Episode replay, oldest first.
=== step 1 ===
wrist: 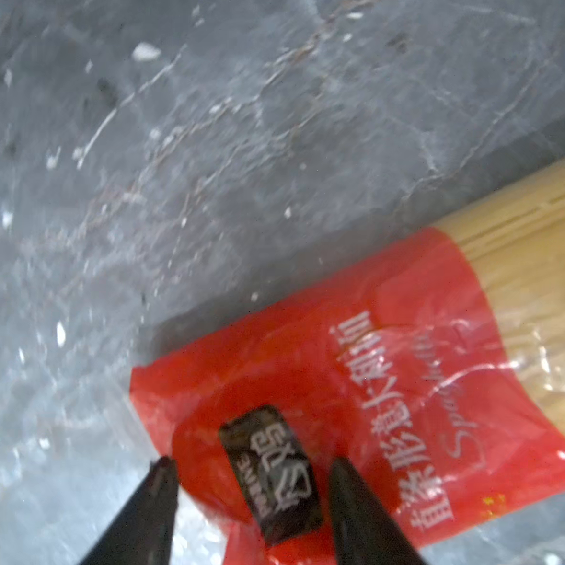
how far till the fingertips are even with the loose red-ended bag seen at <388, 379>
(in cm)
0.5 cm.
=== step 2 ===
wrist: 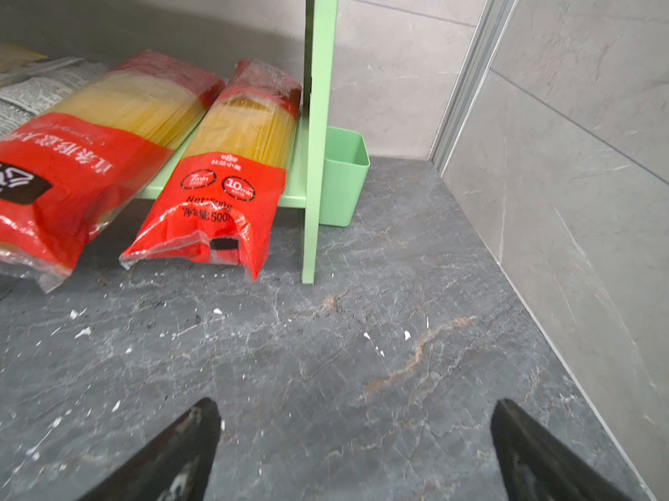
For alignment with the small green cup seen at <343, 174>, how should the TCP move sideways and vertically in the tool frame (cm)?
Left 1.4 cm and up 1.1 cm.
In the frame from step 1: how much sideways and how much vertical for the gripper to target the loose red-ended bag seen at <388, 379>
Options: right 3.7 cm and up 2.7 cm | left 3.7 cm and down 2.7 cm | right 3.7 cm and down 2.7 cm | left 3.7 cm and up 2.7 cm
right 3.7 cm and up 2.7 cm
